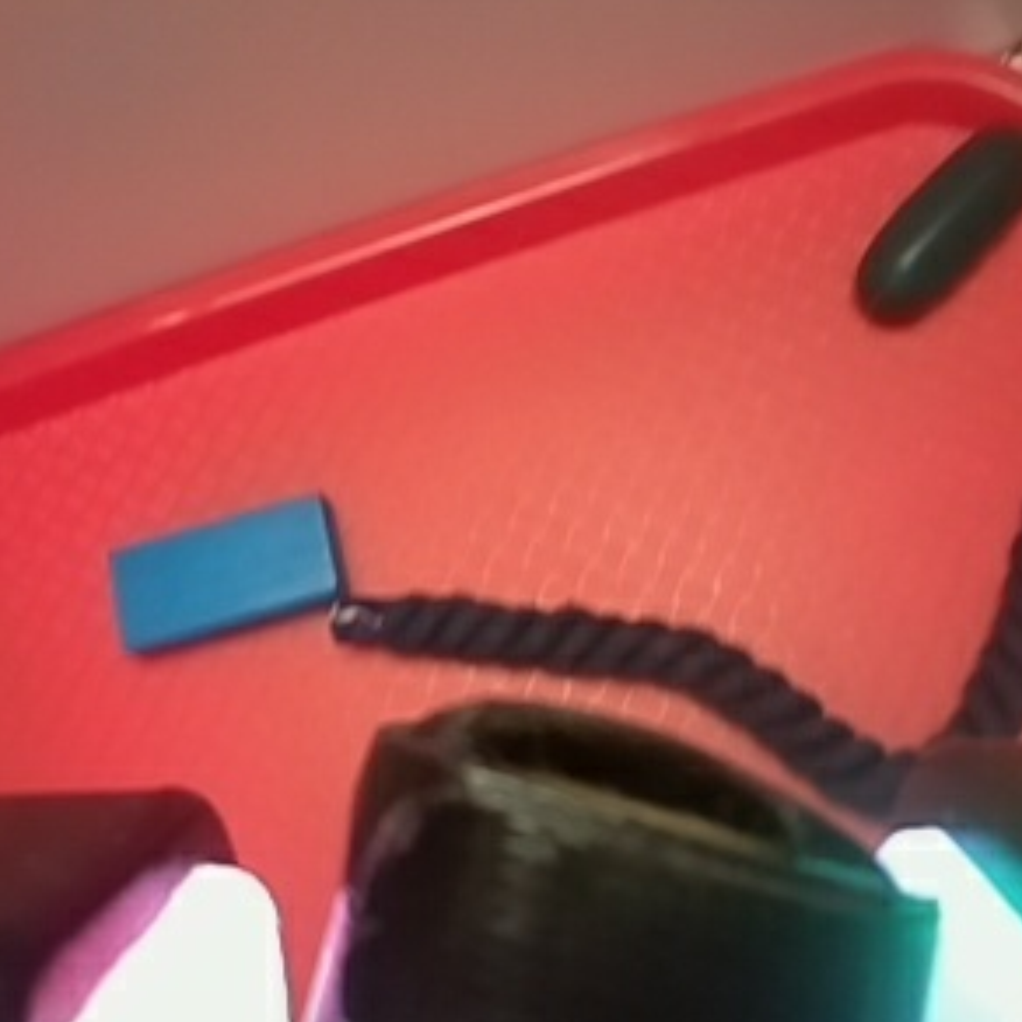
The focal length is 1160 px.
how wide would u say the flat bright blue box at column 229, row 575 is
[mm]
Maybe 31 mm.
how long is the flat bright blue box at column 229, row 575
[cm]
Probably 6.5 cm.
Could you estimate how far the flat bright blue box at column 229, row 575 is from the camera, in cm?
It's about 31.7 cm away.
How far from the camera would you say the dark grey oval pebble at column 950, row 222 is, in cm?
The depth is 32.1 cm.
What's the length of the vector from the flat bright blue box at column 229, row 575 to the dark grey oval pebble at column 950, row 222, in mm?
Somewhere around 223 mm.
